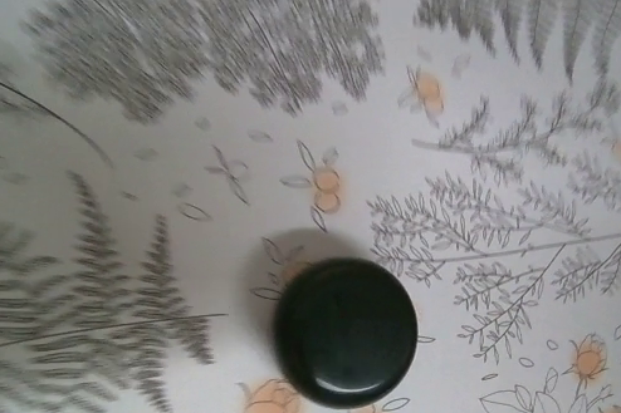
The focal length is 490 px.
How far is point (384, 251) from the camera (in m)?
0.182
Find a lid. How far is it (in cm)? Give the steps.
Pixel: (345, 321)
Endpoints: (345, 259), (345, 407)
Span in the image = 407 - 259 = 148 px
True span ~ 4.7 cm
Distance from the camera = focal length * true span / span in the image = 490 * 4.7 / 148 = 15.6 cm
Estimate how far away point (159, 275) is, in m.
0.154
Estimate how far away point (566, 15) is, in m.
0.230
